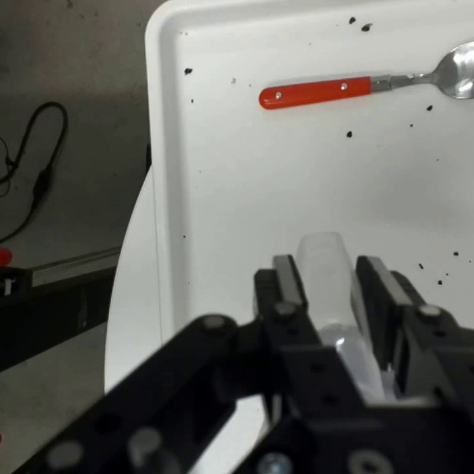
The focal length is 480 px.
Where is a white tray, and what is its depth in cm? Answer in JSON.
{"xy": [424, 189], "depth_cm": 37.5}
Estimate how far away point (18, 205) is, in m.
1.39
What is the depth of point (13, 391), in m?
1.41
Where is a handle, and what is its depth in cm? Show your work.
Location: (299, 94)
Edge pixels: (259, 100), (370, 85)
Span in pixels = √((370 − 259)² + (100 − 85)²) = 112 px
Physical span ≈ 8.6 cm
Distance = focal length × physical span ÷ span in pixels = 480 × 8.6 ÷ 112 = 36.9 cm
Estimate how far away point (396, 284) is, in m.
0.15
